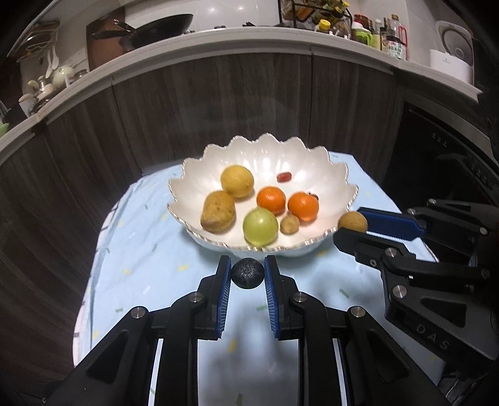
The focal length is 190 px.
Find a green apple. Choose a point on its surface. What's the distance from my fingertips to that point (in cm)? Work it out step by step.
Where the fingertips would meet: pixel (246, 262), depth ~ 13.1 cm
Green apple: pixel (260, 226), depth ~ 23.6 cm
Forward = object depth - fingertip depth = 23.6 - 13.1 = 10.5 cm
Right of the fingertips ~ 1.8 cm
Down from the fingertips ~ -1.8 cm
Total distance = sqrt(forward**2 + right**2 + down**2) = sqrt(10.5**2 + 1.8**2 + (-1.8)**2) = 10.8 cm
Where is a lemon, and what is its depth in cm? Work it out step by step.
Position in the image: (236, 179)
Edges: (223, 170), (251, 192)
Apparent span = sqrt((251 - 223)**2 + (192 - 170)**2) = 36 px
Actual span ~ 5.7 cm
Distance = focal length * actual span / apparent span = 190 * 5.7 / 36 = 30.1 cm
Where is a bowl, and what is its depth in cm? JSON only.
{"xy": [267, 157], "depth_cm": 37.3}
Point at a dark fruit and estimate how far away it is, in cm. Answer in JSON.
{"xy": [246, 272], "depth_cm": 11.2}
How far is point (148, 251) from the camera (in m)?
0.259
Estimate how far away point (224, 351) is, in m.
0.162
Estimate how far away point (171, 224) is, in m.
0.298
